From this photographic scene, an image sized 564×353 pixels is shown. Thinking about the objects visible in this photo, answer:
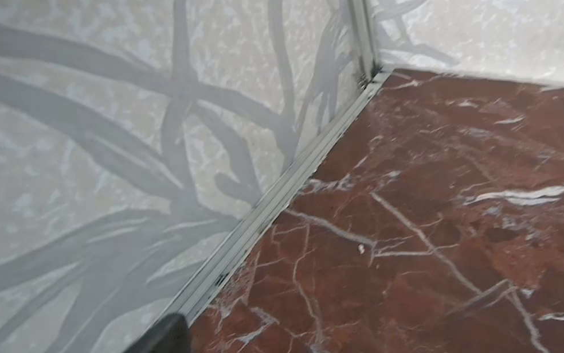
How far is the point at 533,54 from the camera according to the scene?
17.20 inches

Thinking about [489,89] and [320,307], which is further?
[489,89]

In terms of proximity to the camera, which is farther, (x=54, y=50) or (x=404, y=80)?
(x=404, y=80)

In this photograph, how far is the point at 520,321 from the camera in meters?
0.26

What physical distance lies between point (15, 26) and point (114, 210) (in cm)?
15.0

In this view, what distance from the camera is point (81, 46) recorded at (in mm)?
331

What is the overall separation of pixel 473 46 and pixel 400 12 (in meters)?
0.12

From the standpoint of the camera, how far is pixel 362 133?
459 millimetres

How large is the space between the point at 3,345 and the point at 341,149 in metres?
0.31

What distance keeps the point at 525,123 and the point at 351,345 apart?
0.944 ft

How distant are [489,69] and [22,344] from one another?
0.55 metres

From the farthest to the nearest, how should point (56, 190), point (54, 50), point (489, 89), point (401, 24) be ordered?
point (401, 24) → point (489, 89) → point (56, 190) → point (54, 50)

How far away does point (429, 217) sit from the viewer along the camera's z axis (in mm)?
344

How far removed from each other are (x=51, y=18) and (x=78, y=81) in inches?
1.75

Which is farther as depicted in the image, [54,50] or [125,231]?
[125,231]

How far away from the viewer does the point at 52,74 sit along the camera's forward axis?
324 mm

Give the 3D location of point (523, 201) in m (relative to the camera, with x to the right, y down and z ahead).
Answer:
(0.219, 0.025, 0.318)

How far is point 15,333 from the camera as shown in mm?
356

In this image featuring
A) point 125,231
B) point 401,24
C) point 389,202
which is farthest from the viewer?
point 401,24

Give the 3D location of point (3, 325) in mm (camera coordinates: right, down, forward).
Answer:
(-184, 92, 349)

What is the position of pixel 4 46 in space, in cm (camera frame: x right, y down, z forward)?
(-17.4, -8.3, 30.1)

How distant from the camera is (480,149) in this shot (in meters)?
0.38

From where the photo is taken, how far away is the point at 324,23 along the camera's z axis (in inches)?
20.69
